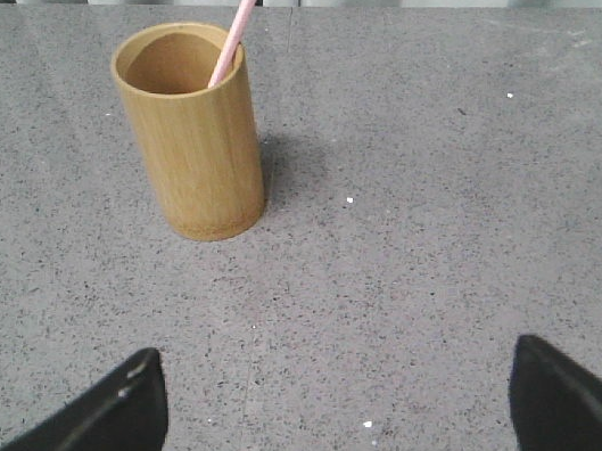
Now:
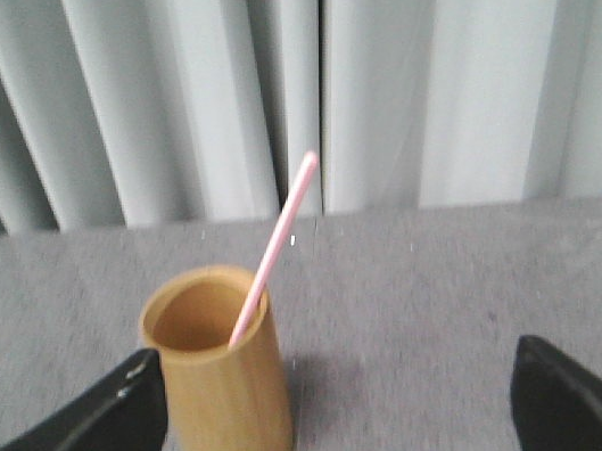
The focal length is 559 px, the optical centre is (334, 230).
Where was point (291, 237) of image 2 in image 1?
[265, 27]
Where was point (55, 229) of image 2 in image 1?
[11, 3]
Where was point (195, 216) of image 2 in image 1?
[161, 3]
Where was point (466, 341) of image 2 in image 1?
[434, 130]
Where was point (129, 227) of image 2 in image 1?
[91, 5]
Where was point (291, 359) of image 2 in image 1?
[264, 134]
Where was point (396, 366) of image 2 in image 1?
[365, 148]
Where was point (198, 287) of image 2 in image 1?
[171, 37]
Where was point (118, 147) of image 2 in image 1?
out of view
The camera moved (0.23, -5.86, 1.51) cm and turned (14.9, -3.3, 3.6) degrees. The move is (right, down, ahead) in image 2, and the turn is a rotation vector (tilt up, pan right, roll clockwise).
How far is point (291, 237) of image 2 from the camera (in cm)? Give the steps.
In image 1: (265, 27)
Lens distortion: small
Corrected for the turn = (265, 27) rotated by (-14.9, 3.3, -3.6) degrees = (293, 185)
Shift in y = 185 − 237 = -52 px
Pixels from centre = 185 − 230 = -45 px
Depth = (focal length × move down − pixels from centre × move ahead) ÷ shift = (559 × (-5.86) − (-45) × 1.51) ÷ (-52) = (-3275.74 − (-67.95)) ÷ (-52) = -3207.79 ÷ (-52) = 61.7 cm
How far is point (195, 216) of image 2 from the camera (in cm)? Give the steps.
In image 1: (161, 3)
Lens distortion: small
Corrected for the turn = (161, 3) rotated by (-14.9, 3.3, -3.6) degrees = (197, 171)
Shift in y = 171 − 216 = -45 px
Pixels from centre = 171 − 230 = -59 px
Depth = (focal length × move down − pixels from centre × move ahead) ÷ shift = (559 × (-5.86) − (-59) × 1.51) ÷ (-45) = (-3275.74 − (-89.09)) ÷ (-45) = -3186.65 ÷ (-45) = 70.8 cm
